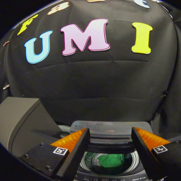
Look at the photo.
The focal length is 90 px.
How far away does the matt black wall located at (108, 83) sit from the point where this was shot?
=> Roughly 58.0 centimeters
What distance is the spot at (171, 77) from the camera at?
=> Roughly 45.4 centimeters
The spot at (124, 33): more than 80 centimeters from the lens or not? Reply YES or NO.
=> NO
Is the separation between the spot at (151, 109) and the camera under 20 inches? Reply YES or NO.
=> NO
